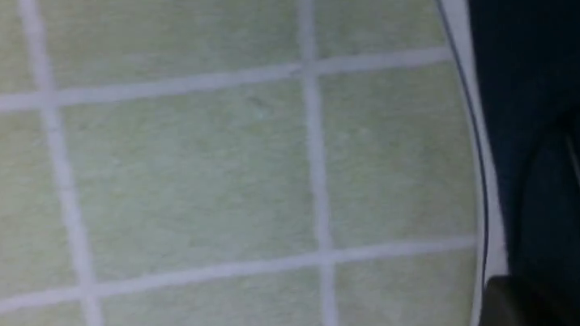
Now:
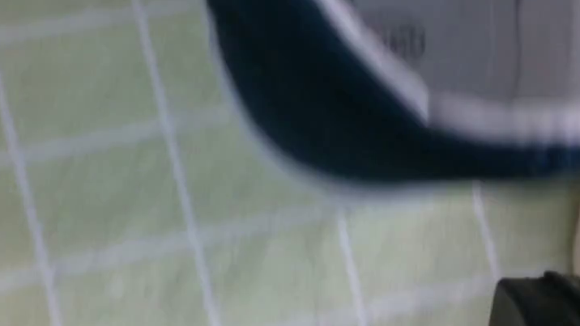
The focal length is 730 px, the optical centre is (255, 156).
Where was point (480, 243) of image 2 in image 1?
out of view
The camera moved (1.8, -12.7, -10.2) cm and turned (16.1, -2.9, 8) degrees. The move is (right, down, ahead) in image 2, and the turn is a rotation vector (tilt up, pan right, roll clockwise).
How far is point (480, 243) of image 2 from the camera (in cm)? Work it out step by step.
Same point in image 1: out of view, so can't triangulate
Depth by eye: about 24.9 cm
